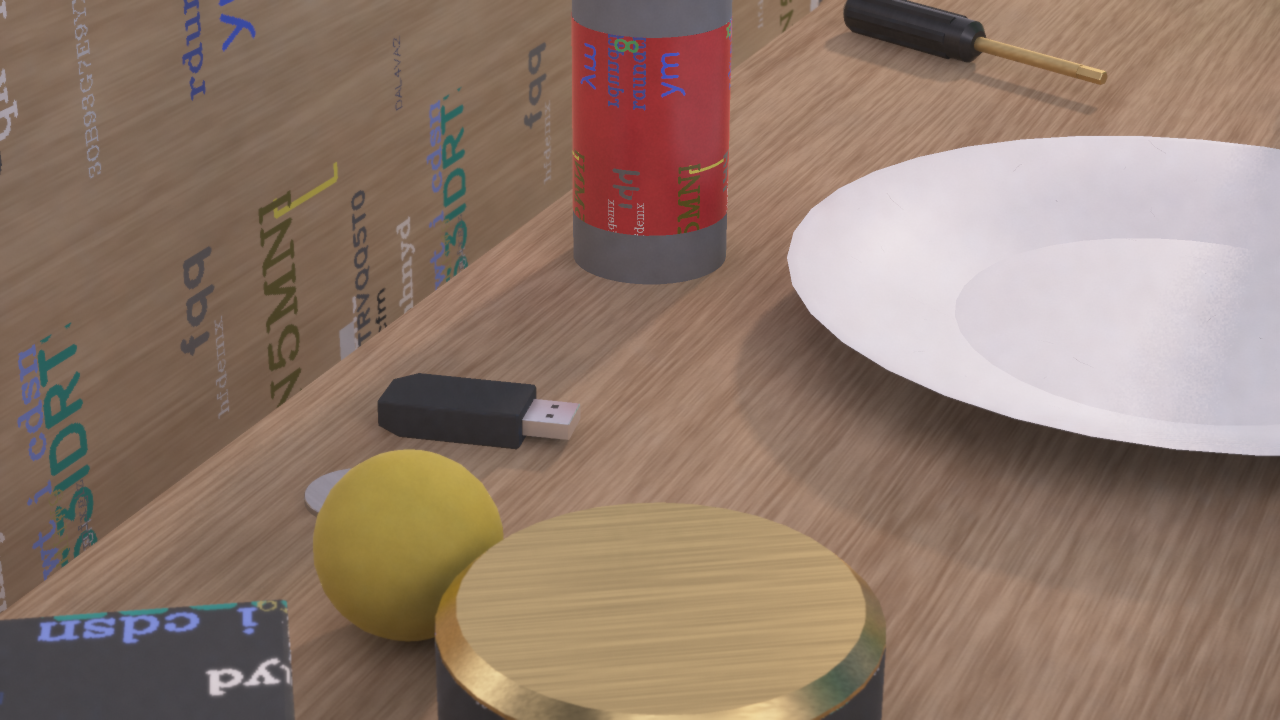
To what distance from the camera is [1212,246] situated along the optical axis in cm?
68.0

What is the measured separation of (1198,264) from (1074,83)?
0.178m

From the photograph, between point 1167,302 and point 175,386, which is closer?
point 1167,302

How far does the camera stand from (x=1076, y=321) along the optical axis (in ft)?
2.067

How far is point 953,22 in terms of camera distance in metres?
0.845

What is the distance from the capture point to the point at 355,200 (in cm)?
104.9

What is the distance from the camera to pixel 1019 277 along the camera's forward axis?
657 mm

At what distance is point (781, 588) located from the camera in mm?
440

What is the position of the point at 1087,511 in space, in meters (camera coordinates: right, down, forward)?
(0.105, 0.035, 0.541)

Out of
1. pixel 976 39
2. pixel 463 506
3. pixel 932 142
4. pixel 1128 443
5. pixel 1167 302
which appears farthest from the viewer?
pixel 976 39

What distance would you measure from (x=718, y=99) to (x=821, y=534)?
0.164 meters

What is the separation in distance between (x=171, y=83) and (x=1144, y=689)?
0.542 metres

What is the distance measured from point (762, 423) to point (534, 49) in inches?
25.18

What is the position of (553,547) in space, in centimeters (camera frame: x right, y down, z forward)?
(-1.7, 3.7, 45.4)

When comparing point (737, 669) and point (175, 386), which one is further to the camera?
point (175, 386)

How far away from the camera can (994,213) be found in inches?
26.99

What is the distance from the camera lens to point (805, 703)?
0.408 m

